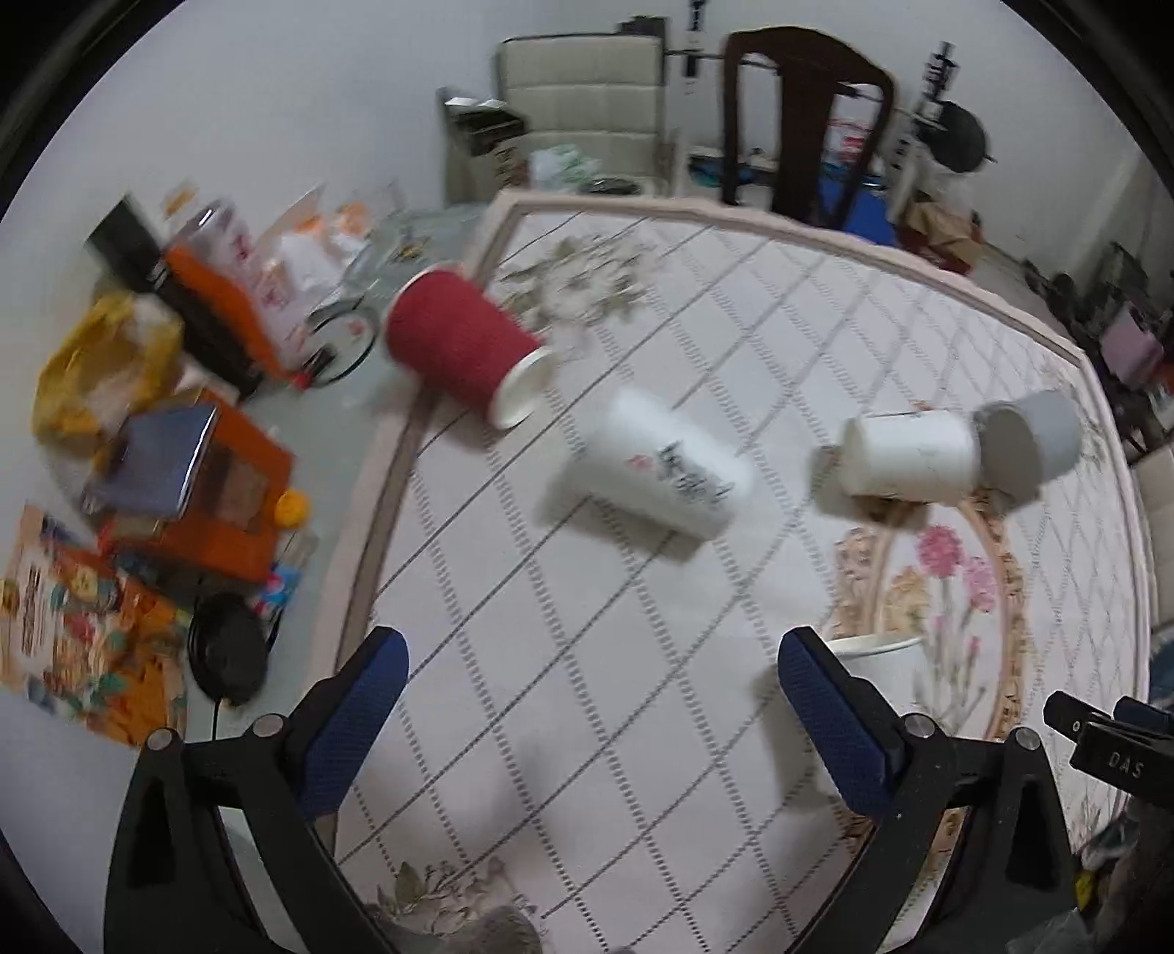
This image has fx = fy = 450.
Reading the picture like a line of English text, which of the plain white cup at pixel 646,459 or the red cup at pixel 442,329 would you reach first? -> the red cup
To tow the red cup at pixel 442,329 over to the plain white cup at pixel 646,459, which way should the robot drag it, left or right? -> right
